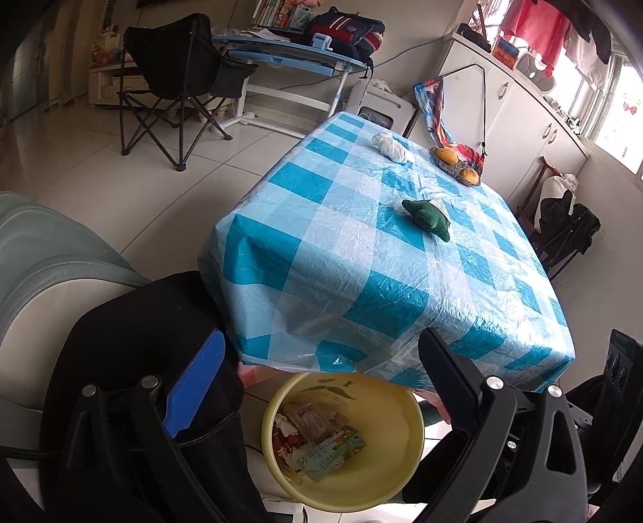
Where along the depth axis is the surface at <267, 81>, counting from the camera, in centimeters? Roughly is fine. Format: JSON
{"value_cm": 127}
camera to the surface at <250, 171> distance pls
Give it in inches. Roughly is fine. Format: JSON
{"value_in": 40}
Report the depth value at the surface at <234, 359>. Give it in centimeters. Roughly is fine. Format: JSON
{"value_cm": 22}
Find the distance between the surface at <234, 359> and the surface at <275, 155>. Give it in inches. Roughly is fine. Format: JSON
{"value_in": 45}
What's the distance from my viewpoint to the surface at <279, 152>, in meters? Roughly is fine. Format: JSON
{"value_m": 1.20}
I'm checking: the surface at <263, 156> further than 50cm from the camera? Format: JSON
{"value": true}
